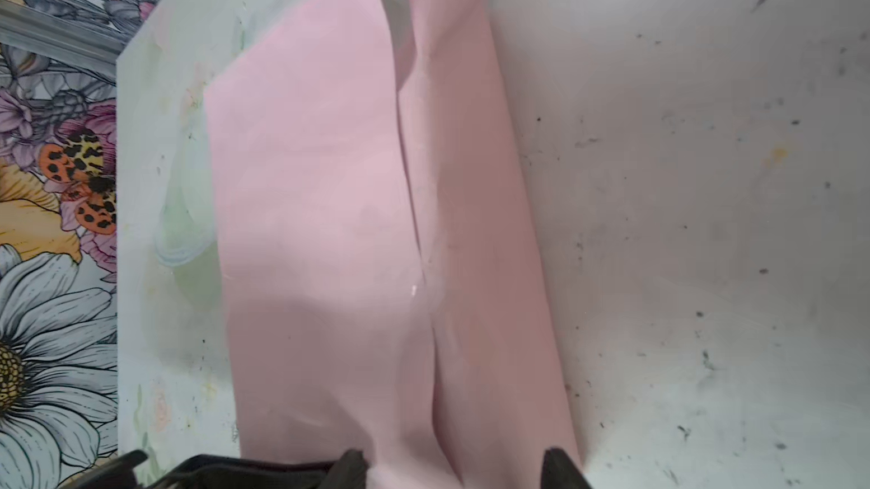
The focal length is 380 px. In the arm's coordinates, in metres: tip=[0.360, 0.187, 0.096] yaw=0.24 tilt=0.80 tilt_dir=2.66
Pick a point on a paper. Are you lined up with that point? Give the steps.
Paper: pixel (289, 227)
Going straight down, the gripper lands at: (569, 385)
Error right in the image ~ -0.082 m
Error up in the image ~ 0.062 m
Image right, in the arm's axes = (cos(yaw), sin(yaw)) = (cos(0.24), sin(0.24)) = (0.971, 0.238)
Image up, in the arm's axes = (-sin(yaw), cos(yaw)) = (-0.238, 0.971)
Move = error right * image right + error up * image up = -0.082 * (0.971, 0.238) + 0.062 * (-0.238, 0.971) = (-0.094, 0.041) m
New position = tip + move = (0.360, 0.187) + (-0.094, 0.041) = (0.266, 0.228) m
Distance to move = sqrt((-0.094)**2 + 0.041**2) = 0.103 m
Lined up (within 0.02 m)? 0.103 >= 0.02, so no
